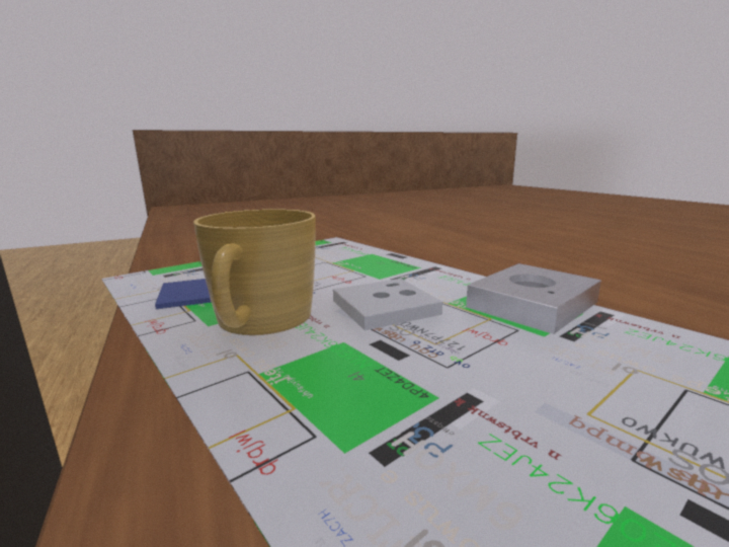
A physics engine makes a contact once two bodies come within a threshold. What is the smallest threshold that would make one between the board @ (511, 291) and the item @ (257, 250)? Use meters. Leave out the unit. 0.12
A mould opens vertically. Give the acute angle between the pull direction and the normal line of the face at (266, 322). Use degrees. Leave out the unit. 82
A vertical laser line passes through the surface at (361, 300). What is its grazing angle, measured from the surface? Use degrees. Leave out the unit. 90
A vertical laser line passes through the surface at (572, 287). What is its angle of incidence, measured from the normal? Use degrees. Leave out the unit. 0
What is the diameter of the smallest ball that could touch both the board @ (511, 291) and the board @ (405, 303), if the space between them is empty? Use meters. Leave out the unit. 0.03
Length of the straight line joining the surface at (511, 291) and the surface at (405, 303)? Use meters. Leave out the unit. 0.08
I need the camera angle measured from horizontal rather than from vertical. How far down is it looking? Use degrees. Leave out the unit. 17
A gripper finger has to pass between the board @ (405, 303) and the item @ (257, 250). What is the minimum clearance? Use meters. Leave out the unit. 0.02
